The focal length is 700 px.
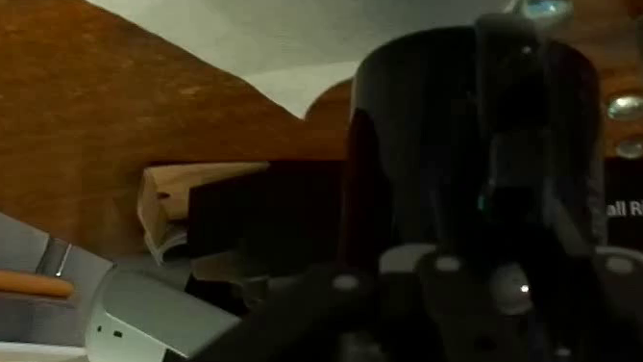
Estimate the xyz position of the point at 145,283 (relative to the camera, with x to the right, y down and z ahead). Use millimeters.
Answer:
(-107, 62, 440)

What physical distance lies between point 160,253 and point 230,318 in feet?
0.266

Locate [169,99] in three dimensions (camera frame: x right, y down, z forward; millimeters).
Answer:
(-67, -36, 317)

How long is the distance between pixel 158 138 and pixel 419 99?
0.208 metres

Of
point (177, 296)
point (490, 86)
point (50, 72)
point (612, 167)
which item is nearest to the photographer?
point (490, 86)

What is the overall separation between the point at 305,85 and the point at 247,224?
0.312 ft

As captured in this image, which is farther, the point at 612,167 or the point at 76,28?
the point at 612,167

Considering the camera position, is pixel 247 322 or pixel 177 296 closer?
pixel 247 322

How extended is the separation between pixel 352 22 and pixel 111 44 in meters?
0.093

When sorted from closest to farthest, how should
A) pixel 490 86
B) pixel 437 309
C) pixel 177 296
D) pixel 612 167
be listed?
pixel 437 309 < pixel 490 86 < pixel 612 167 < pixel 177 296

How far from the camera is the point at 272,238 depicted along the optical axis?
1.188ft

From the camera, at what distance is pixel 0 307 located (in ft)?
6.225

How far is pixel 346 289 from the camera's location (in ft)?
0.383

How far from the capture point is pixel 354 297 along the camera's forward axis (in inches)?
4.50

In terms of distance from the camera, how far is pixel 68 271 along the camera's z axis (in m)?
2.143

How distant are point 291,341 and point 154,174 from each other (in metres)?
0.294

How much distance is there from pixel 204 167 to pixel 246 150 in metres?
0.028

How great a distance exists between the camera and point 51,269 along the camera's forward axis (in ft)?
7.327

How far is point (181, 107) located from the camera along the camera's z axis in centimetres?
32.3

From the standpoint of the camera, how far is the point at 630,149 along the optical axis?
37.6cm

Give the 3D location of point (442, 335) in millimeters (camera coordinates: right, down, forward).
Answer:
(17, 22, 100)

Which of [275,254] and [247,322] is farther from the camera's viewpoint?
[275,254]

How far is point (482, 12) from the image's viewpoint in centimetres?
25.7
